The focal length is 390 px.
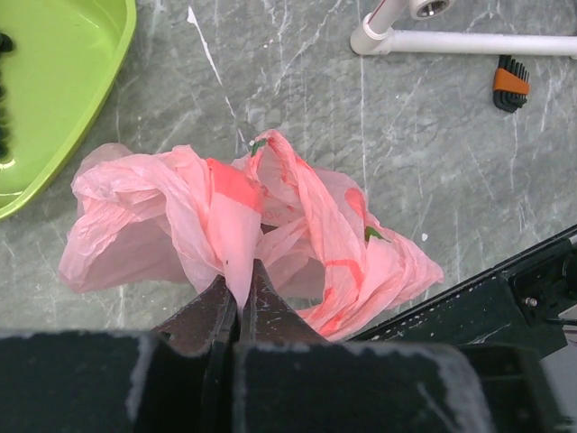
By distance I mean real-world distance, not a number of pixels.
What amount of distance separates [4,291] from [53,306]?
0.159 ft

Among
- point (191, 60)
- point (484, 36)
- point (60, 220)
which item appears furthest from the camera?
point (484, 36)

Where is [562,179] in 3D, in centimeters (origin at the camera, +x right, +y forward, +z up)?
(38.3, 56.6, 5.3)

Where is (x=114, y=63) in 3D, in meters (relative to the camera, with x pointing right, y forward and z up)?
(-0.158, 0.341, 0.138)

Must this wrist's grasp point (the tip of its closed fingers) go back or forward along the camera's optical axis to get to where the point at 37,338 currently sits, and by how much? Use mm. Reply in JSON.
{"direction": "back", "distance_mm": 116}

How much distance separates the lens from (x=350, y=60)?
1.625 feet

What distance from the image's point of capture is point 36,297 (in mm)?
375

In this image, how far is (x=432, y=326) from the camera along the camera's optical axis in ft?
1.600

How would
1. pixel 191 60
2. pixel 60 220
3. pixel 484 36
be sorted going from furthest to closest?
pixel 484 36 > pixel 191 60 > pixel 60 220

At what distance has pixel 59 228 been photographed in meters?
0.386

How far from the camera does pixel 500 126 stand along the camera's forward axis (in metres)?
0.547

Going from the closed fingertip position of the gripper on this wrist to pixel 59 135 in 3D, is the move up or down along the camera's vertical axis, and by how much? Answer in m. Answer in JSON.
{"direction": "up", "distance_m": 0.103}

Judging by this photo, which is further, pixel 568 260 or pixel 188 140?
pixel 568 260

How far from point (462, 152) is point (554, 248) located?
0.599ft

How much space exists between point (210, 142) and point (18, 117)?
0.654ft

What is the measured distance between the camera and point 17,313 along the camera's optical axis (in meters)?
0.369

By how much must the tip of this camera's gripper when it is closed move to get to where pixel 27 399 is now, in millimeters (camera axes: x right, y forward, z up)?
(-5, -119, 4)

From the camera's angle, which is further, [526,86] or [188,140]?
[526,86]

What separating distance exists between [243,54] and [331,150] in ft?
0.505

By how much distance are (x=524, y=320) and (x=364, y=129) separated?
1.065 feet

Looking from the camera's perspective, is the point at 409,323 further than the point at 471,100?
No

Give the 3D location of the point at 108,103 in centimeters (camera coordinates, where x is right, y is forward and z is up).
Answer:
(-19.7, 41.2, 12.4)

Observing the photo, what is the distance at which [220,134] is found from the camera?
1.450ft

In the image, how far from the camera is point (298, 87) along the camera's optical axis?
473 mm

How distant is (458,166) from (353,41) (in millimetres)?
209

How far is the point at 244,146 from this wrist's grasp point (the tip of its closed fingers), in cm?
31.8

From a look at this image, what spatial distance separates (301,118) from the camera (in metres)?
0.471
